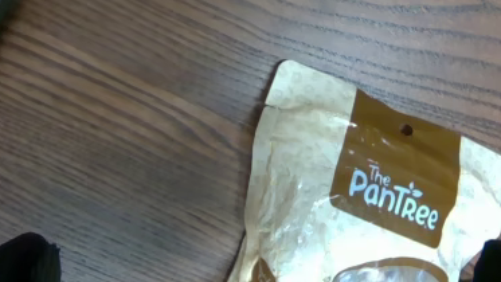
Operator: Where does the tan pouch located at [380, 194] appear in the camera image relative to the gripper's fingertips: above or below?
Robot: Above.
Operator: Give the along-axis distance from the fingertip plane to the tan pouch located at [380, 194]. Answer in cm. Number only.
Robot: 10.4
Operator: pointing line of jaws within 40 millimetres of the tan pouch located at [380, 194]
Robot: No.
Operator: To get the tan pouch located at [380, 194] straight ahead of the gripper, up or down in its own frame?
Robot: down
